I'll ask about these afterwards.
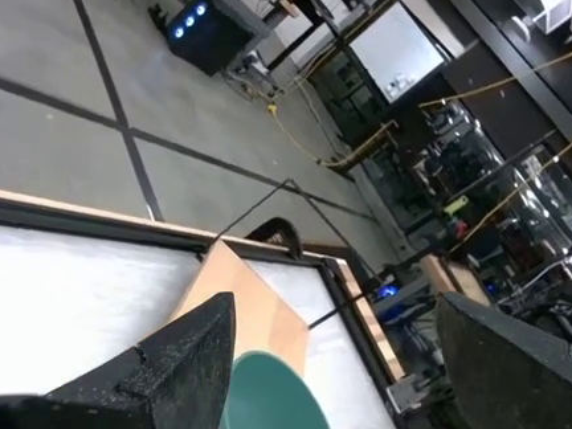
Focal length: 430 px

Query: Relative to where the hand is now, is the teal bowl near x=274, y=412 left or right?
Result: left
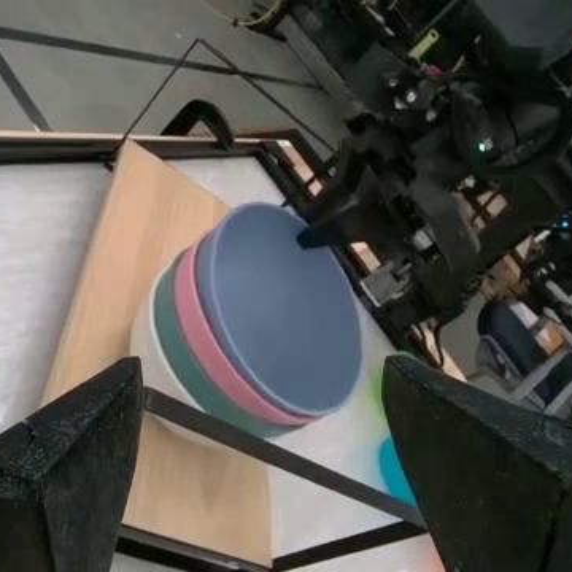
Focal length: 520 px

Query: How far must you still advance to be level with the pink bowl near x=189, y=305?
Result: 7.6 in
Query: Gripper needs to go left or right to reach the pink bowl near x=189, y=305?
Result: left
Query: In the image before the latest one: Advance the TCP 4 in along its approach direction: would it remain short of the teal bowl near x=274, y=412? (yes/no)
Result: yes
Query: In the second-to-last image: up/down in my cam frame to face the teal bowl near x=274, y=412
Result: down
